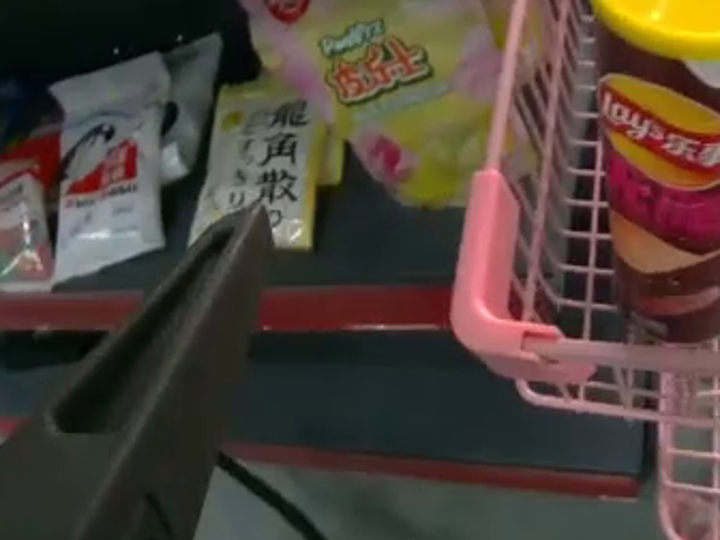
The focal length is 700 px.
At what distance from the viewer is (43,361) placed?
1.328 meters

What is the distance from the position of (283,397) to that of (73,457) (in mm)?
985

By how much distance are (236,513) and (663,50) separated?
1030mm

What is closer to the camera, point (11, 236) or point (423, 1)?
point (423, 1)

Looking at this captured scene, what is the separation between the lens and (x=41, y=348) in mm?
1327

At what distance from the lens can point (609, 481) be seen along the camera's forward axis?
777 millimetres

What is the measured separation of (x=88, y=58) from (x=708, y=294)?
0.796 metres

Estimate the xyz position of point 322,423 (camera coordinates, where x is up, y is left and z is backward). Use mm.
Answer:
(-211, 47, -995)

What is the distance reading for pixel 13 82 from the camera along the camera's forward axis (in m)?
0.922

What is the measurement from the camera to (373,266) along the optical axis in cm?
56.4

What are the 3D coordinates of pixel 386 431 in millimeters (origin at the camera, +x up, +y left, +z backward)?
(-213, -38, -937)

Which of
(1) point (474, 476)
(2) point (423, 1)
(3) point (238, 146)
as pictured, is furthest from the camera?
(1) point (474, 476)

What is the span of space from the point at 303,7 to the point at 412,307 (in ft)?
0.766

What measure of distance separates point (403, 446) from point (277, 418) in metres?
0.209

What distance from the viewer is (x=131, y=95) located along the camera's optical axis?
0.756 meters

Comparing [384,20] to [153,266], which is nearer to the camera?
[384,20]

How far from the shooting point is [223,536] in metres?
1.073

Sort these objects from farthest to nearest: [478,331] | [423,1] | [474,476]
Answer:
[474,476] → [423,1] → [478,331]

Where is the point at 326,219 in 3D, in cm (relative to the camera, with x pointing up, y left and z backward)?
(4.3, 2.6, -61.0)

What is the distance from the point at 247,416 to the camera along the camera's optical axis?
107.0 cm

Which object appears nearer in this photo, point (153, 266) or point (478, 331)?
point (478, 331)

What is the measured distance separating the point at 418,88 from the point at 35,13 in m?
0.547

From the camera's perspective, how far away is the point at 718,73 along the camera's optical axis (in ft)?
0.537
